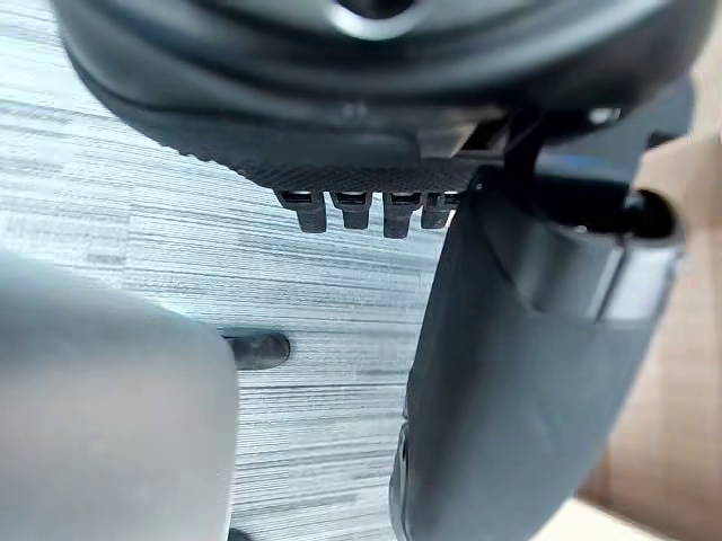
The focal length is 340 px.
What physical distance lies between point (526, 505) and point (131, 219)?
0.638 m

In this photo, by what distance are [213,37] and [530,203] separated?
4.8 cm

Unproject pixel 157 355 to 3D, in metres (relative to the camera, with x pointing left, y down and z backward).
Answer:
(0.059, 0.019, -0.091)

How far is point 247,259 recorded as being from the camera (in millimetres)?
593

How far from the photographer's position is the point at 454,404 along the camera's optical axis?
65mm

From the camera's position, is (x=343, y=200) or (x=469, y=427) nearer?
(x=469, y=427)

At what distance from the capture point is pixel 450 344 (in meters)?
0.065

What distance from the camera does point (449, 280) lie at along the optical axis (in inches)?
2.57

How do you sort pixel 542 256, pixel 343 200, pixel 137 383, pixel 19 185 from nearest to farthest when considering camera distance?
1. pixel 542 256
2. pixel 137 383
3. pixel 343 200
4. pixel 19 185

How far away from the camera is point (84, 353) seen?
2.90 inches

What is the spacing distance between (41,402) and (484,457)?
0.280 ft

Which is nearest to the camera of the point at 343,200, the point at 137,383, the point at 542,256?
the point at 542,256

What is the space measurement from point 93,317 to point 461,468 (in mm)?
89

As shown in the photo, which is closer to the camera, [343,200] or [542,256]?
[542,256]

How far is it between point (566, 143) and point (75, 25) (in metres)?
0.071

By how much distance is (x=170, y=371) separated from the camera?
0.098m

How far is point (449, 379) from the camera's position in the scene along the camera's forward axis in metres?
0.066

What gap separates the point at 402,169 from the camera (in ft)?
0.222

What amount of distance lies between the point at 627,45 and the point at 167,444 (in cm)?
12.1

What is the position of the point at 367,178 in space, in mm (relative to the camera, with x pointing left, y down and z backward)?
(2, -24, -76)

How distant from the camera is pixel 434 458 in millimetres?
70

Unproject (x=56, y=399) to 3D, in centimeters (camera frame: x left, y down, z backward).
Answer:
(6.4, 2.3, -6.6)
